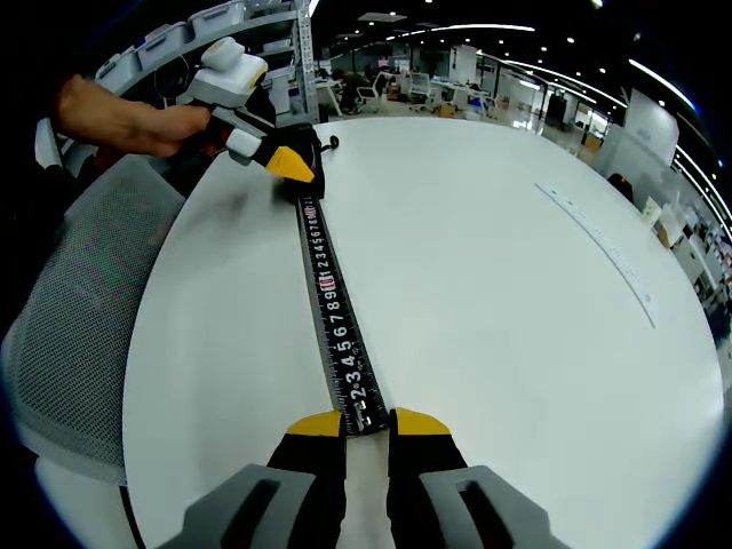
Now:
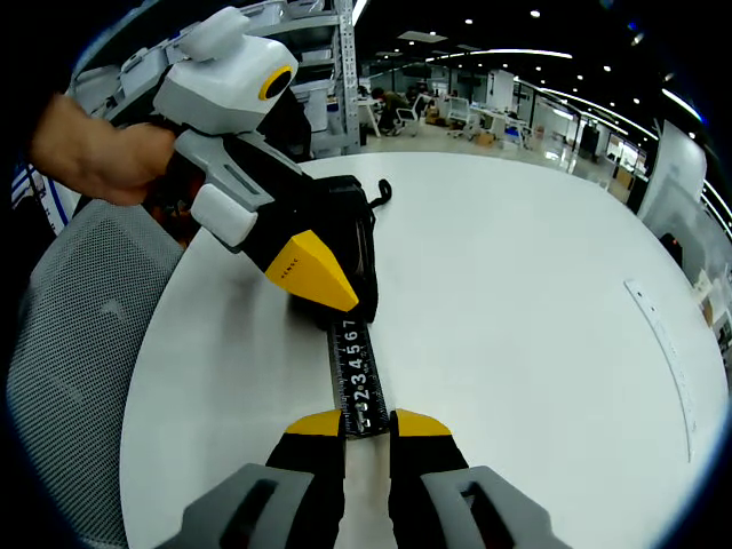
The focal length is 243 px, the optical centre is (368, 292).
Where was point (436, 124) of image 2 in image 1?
[398, 99]
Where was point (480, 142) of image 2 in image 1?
[443, 114]
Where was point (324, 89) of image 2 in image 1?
[285, 76]
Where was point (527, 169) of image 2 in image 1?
[463, 123]
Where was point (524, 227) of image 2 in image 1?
[440, 153]
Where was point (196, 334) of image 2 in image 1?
[206, 229]
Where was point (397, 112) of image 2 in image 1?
[357, 91]
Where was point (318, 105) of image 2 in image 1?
[280, 91]
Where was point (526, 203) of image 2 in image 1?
[449, 141]
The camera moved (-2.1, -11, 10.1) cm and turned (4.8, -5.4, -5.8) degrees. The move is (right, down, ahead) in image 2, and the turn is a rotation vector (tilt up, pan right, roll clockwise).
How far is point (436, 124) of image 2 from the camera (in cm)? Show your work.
Same point in image 1: (398, 99)
Lens distortion: too large to triangulate
Depth by eye: about 365.6 cm
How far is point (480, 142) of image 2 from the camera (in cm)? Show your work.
Same point in image 1: (443, 114)
Lens distortion: too large to triangulate
Depth by eye: about 315.7 cm
